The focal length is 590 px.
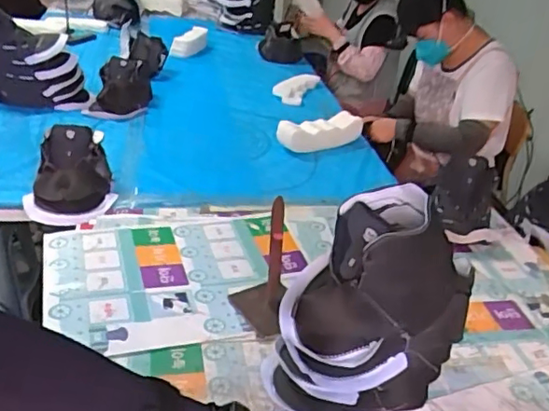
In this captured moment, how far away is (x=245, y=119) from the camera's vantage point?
197.7cm

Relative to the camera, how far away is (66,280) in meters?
1.098

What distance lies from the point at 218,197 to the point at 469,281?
0.700 m

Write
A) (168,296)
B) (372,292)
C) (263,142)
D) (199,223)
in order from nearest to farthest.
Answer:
(372,292) → (168,296) → (199,223) → (263,142)

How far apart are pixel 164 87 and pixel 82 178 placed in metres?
0.984

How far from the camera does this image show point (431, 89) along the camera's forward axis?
226.2 centimetres

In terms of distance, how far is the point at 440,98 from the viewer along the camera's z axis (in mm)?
2152

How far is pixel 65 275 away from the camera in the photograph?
1.124 m

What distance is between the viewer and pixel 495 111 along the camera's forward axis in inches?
83.85

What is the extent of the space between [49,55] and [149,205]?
2.336 feet

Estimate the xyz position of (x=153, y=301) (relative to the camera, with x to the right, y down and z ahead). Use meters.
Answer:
(-0.222, 0.177, 1.077)

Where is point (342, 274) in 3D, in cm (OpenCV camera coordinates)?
(9.7, 9.9, 83.7)

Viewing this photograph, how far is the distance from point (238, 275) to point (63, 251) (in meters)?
0.361

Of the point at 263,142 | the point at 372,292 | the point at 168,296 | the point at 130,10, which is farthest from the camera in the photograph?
the point at 130,10

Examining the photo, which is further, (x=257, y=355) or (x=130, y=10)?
(x=130, y=10)

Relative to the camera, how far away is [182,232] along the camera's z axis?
1.301 m

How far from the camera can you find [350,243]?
2.681 feet

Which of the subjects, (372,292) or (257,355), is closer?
(372,292)

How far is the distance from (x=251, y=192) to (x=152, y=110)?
61.6 cm

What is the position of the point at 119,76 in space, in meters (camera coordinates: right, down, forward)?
(-0.461, -0.385, 1.754)

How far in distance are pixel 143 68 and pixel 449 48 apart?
1105 mm

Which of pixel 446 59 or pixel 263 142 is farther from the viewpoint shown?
pixel 446 59

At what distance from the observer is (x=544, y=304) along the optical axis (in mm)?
1236
